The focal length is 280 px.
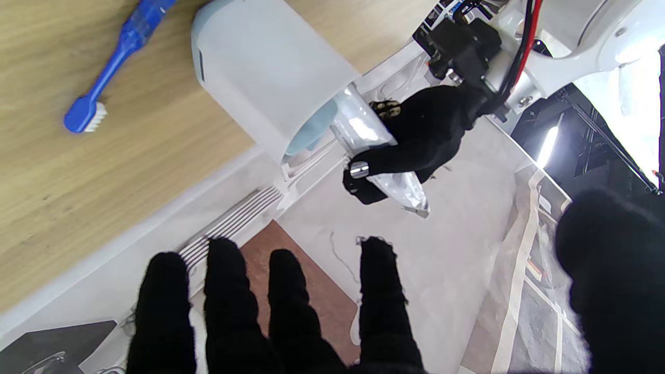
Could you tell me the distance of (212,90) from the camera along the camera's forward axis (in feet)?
0.80

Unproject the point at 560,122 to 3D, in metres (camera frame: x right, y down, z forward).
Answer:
(2.760, -0.804, 3.276)

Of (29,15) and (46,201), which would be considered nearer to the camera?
(29,15)

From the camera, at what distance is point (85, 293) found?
402 mm

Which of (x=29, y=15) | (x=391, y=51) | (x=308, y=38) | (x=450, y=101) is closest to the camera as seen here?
(x=29, y=15)

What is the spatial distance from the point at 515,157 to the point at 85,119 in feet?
3.79

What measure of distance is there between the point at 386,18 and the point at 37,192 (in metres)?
0.56

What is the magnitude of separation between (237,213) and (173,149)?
19.6 cm

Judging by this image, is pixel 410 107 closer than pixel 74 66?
No

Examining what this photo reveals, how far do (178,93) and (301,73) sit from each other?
13.4 centimetres

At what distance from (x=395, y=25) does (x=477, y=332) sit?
2.300 feet

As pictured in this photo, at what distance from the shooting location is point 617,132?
4.052 ft

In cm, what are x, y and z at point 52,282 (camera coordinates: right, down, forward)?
(-36.4, 12.3, 37.4)

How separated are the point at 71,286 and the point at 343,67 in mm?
474

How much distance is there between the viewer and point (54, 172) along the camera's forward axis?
0.734 ft

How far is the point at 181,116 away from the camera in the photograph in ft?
0.97

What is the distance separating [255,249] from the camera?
50.4 cm

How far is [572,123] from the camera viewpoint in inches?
126.52

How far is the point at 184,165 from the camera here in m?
0.40

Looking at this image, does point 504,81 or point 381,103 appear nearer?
point 504,81

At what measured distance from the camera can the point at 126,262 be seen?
17.00 inches

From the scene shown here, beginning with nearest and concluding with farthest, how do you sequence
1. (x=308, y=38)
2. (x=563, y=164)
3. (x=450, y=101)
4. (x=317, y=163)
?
(x=308, y=38)
(x=450, y=101)
(x=317, y=163)
(x=563, y=164)

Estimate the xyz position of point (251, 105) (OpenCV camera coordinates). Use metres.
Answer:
(-0.055, -0.064, 0.213)
